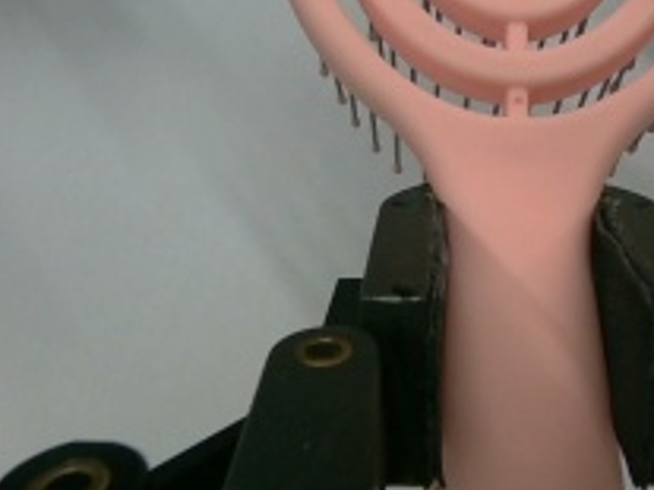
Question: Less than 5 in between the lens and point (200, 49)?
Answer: nope

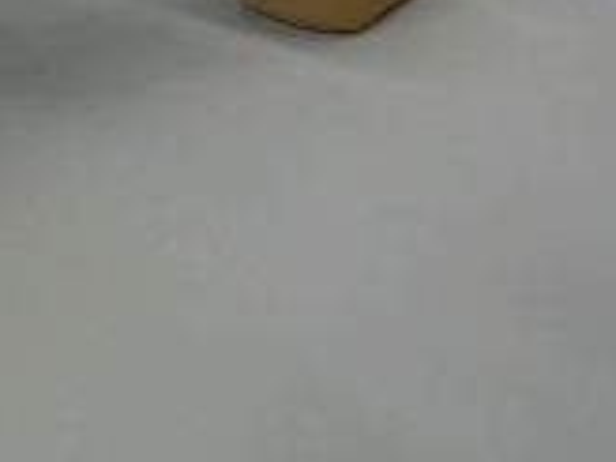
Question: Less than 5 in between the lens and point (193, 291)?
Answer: nope

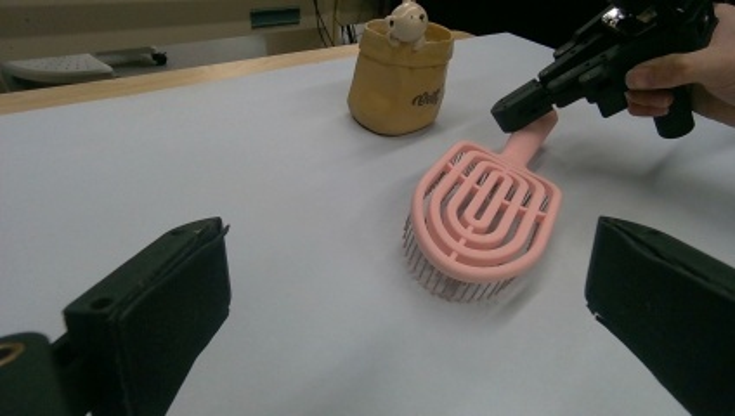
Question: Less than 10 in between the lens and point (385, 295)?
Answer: yep

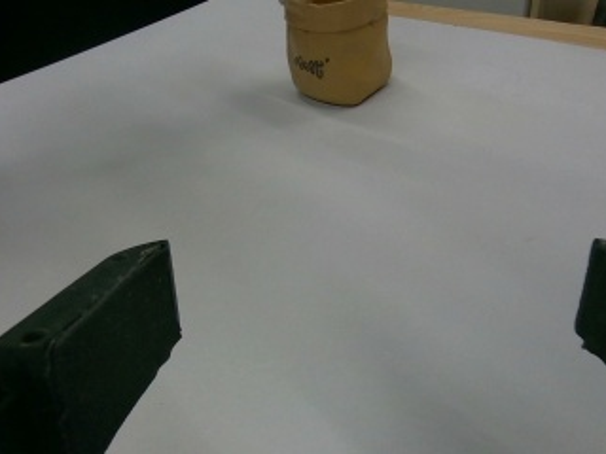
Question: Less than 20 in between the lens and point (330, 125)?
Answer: yep

